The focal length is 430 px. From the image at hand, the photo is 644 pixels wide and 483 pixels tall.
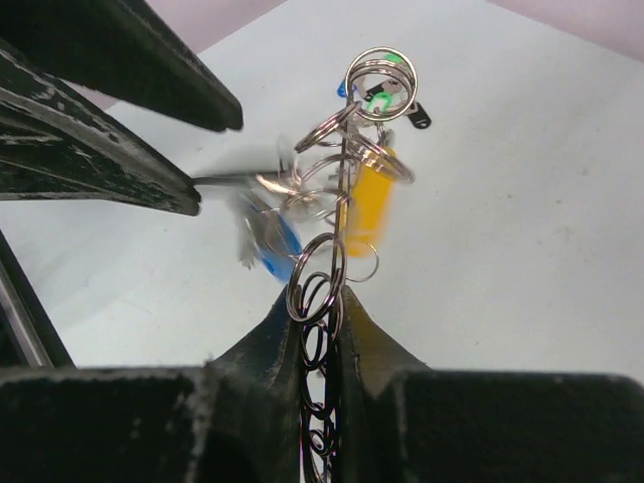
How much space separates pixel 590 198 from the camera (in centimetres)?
43.1

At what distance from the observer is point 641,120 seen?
476mm

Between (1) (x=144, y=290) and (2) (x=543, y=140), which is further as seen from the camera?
(2) (x=543, y=140)

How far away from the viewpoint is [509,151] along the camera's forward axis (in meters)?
0.475

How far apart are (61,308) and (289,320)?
16.67 inches

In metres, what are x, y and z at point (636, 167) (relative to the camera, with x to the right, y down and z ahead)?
(0.325, -0.076, 0.443)

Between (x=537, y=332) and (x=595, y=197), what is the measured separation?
16.3 centimetres

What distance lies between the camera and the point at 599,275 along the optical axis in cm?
38.7

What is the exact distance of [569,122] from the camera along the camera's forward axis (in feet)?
1.596

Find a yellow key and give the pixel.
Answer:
[364,206]

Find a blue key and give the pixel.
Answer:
[274,243]

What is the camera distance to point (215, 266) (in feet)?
1.453

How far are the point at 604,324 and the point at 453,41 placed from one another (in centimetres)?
41.3

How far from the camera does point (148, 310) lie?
0.426 m

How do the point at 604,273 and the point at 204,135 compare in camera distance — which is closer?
the point at 604,273

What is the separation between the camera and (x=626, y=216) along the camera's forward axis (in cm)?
41.5

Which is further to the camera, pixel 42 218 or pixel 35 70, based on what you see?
pixel 42 218

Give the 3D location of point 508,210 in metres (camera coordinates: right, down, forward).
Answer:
(0.188, -0.031, 0.435)
